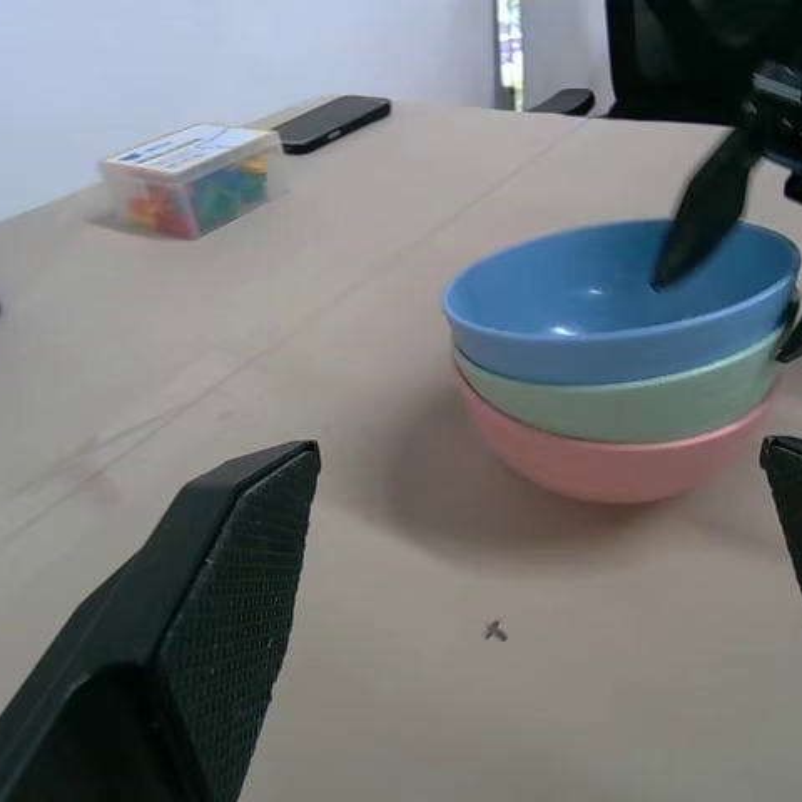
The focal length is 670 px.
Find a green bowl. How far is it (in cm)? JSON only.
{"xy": [694, 401], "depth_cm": 21.4}
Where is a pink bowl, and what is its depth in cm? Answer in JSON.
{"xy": [578, 468], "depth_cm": 23.7}
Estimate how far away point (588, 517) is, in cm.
26.2
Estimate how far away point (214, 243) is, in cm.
53.2
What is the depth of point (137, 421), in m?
0.347
